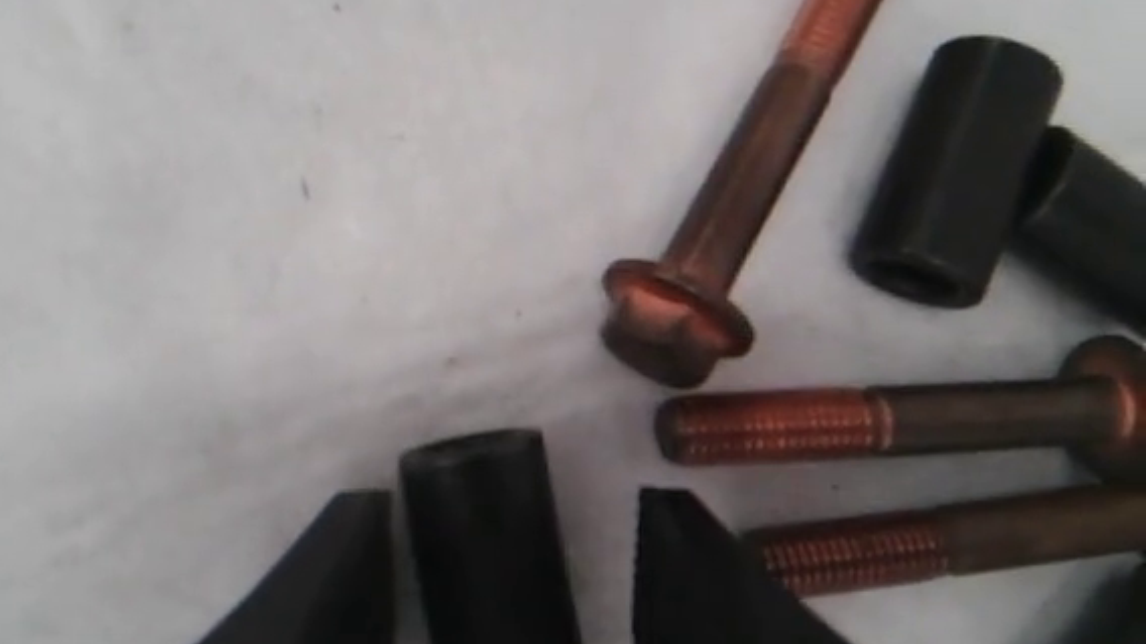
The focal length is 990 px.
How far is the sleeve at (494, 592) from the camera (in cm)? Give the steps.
Real size ≈ 1.7 cm
Edge pixels: (423, 606), (569, 578)
Apparent size = √((569 - 423)² + (606 - 578)²) = 149 px
Depth = focal length · real size / apparent size = 990 · 1.7 / 149 = 11.3 cm
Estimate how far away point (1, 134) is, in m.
0.12
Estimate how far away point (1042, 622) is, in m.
0.14
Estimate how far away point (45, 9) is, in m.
0.12
